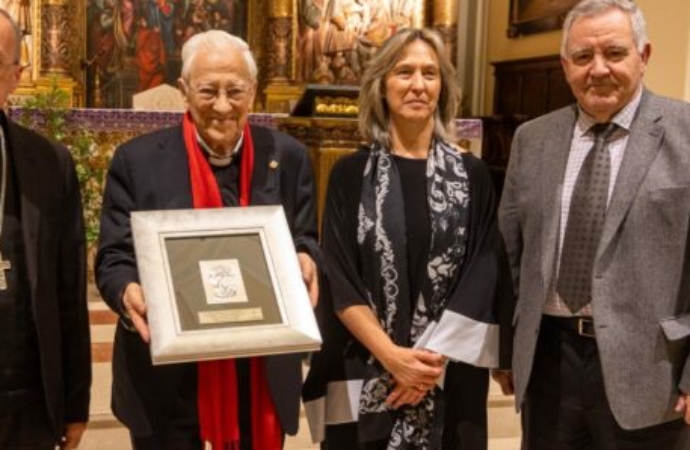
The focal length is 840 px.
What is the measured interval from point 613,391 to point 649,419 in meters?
0.12

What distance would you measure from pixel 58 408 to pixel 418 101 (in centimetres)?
121

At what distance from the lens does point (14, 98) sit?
8.61m

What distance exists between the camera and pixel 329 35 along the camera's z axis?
10711 millimetres

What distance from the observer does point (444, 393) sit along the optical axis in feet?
7.64

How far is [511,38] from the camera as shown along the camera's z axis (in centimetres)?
1083

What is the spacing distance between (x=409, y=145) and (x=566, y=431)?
35.3 inches

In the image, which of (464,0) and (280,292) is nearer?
(280,292)

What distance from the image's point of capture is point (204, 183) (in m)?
2.15

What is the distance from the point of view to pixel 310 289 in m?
2.15

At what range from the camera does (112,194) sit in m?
2.16

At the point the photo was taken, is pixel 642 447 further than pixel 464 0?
No

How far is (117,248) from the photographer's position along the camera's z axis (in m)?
2.13

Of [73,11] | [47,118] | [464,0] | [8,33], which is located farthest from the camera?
[464,0]

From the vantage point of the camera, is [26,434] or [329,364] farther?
[329,364]

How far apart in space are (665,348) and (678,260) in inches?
9.1

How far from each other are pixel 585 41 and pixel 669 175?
1.32 feet

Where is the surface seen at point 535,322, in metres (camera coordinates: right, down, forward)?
(0.51, 0.26, 2.30)

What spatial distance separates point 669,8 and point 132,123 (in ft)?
14.8

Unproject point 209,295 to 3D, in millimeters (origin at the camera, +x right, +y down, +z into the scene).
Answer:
(-318, 164, 1950)

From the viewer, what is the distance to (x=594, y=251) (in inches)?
89.0

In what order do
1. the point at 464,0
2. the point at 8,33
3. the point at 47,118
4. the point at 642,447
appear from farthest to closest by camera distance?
1. the point at 464,0
2. the point at 47,118
3. the point at 642,447
4. the point at 8,33

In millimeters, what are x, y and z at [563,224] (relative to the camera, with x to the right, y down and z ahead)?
(593, -2, 2324)
